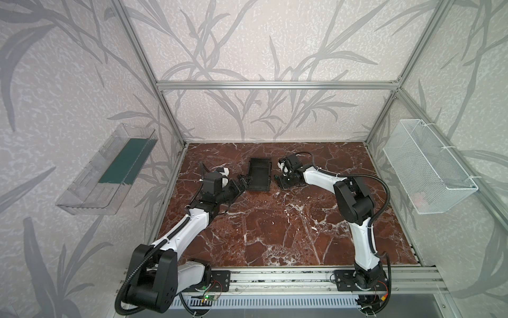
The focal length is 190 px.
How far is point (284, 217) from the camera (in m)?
0.922
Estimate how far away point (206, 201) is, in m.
0.673
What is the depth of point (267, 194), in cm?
100.1
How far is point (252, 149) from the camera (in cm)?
120.6
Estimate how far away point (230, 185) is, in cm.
77.5
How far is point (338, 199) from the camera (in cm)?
58.9
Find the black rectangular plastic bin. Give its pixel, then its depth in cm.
(250, 181), 80.4 cm
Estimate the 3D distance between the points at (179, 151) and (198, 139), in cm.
13.7
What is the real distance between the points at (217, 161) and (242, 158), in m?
0.143
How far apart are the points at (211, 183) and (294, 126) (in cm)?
71.3
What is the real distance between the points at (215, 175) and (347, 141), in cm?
92.4
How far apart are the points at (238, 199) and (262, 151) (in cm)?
34.4
